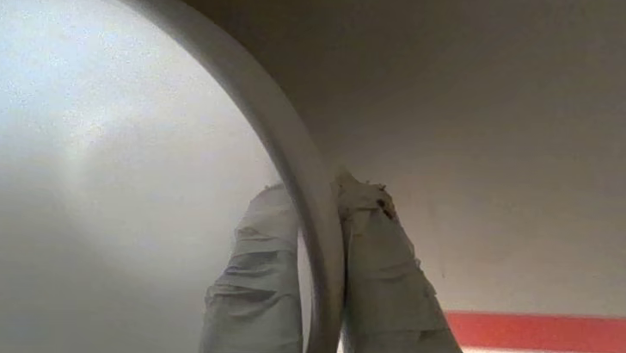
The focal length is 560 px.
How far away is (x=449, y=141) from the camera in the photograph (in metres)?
0.140

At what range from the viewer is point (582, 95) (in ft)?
0.427

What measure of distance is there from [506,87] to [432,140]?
0.020 metres

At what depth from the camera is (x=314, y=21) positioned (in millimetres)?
144

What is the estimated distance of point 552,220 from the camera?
13.4 cm

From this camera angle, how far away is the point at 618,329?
0.417 ft

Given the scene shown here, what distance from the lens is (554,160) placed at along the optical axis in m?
0.133

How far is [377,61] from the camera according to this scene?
14.2cm

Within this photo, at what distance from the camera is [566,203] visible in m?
0.133

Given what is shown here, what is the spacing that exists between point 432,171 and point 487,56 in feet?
0.097

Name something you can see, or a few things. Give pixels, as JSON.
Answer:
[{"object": "dish", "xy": [20, 241]}]

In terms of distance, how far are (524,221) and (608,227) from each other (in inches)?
0.70

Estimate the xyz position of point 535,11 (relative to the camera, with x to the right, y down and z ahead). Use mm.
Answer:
(49, -37, 131)

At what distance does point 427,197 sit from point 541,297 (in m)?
0.035

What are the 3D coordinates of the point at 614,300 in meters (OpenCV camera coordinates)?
(0.068, 0.028, 0.128)
